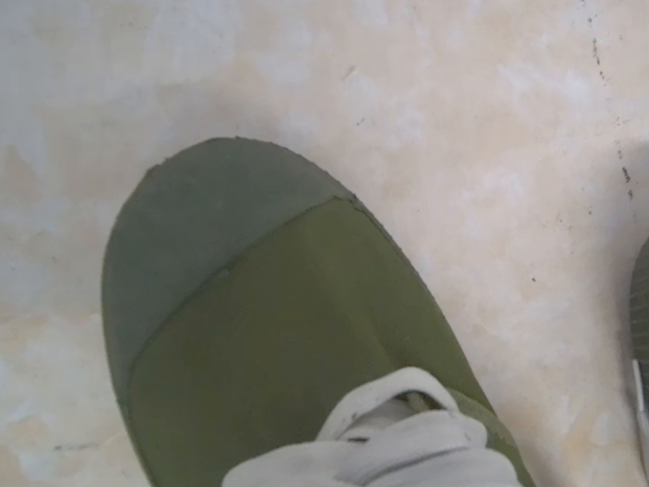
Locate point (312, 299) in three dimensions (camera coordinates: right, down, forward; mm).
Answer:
(-2, 15, 144)

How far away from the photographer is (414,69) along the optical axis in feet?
0.665

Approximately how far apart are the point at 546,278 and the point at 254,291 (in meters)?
0.114

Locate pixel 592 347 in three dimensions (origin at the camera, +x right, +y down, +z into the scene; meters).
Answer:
(0.109, 0.039, 0.182)

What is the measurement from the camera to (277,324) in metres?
0.145

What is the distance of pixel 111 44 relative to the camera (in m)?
0.208

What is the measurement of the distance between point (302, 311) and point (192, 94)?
0.329 feet

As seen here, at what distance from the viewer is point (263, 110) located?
202mm

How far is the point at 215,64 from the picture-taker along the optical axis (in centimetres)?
20.6

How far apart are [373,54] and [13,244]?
143mm

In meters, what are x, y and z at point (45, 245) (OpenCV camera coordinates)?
(-0.092, 0.002, 0.198)

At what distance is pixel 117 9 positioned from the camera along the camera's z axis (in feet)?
0.689

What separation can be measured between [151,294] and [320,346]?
0.054m

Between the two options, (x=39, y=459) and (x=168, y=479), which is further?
(x=39, y=459)

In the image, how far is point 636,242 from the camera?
0.188m

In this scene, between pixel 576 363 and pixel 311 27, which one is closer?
pixel 576 363

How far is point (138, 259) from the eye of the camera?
16.4cm

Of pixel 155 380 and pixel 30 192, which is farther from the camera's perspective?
pixel 30 192

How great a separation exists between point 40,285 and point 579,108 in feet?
0.699

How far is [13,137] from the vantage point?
204 millimetres

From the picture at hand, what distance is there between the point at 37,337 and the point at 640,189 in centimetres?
23.4
